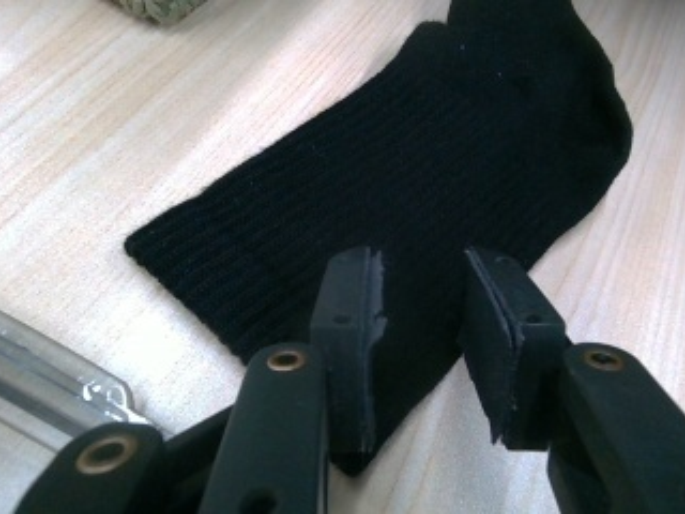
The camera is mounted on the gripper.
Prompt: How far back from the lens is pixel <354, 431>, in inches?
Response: ~2.8 in

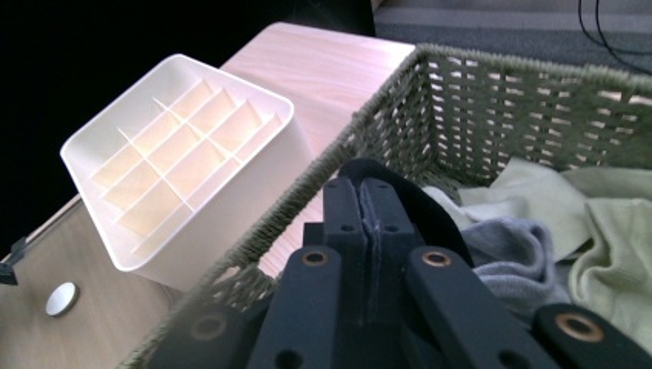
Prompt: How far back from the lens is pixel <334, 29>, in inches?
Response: ~57.0 in

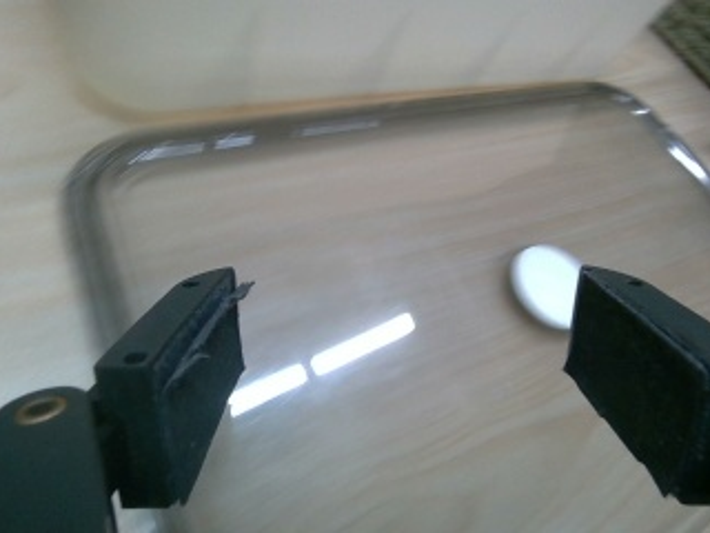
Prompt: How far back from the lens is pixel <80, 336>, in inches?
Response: ~5.2 in

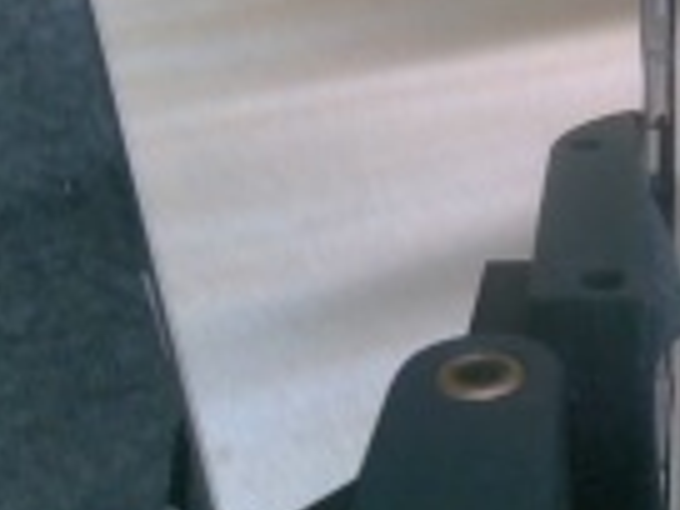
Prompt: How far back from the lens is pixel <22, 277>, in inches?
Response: ~34.7 in

